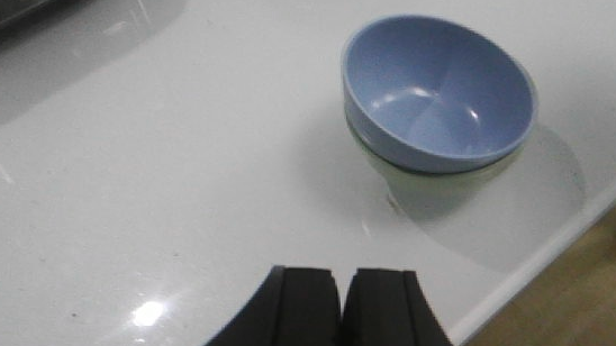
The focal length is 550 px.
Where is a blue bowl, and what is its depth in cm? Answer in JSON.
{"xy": [440, 102], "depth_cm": 42.8}
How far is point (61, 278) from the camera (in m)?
0.395
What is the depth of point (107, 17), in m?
0.556
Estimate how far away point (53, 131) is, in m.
0.474
